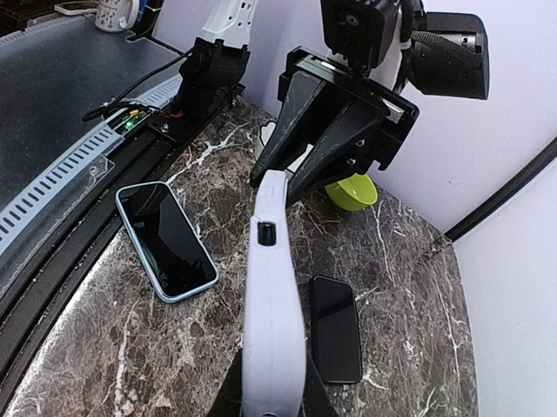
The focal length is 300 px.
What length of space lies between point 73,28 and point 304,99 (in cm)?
66.5

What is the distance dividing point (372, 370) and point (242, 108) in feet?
1.765

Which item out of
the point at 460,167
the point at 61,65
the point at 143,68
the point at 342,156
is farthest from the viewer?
the point at 460,167

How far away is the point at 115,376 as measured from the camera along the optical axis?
217 mm

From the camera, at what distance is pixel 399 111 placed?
6.91 inches

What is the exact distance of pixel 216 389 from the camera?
0.840 ft

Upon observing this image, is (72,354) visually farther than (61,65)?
No

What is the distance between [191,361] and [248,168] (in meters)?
0.314

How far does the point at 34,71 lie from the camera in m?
0.366

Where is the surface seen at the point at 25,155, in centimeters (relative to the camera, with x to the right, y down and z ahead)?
(-31.0, -6.7, 28.6)

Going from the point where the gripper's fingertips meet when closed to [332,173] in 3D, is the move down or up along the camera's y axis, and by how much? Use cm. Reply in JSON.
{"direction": "up", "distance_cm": 7.7}

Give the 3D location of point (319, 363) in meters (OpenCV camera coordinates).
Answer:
(0.059, 0.184, 0.319)

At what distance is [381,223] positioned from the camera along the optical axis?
594 millimetres

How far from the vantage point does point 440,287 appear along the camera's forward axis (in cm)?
56.8

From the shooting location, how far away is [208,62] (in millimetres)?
388

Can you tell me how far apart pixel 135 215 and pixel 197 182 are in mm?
117

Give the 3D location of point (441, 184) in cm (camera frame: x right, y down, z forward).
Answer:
(45.9, -6.6, 70.8)

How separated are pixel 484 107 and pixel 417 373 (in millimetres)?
593

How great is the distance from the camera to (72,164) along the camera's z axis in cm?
32.0

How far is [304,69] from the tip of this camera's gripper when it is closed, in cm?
16.9

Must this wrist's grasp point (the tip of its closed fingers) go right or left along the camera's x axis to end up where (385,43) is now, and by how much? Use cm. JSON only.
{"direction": "right", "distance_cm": 5.9}

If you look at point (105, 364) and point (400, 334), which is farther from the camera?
point (400, 334)

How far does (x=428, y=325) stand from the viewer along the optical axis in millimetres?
474

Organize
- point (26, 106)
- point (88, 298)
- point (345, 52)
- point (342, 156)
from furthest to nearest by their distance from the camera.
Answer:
point (26, 106)
point (88, 298)
point (342, 156)
point (345, 52)

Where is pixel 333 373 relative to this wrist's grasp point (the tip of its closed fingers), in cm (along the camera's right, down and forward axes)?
(7.6, 14.7, 22.4)

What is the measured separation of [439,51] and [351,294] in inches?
13.22

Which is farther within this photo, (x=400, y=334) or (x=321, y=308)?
(x=400, y=334)
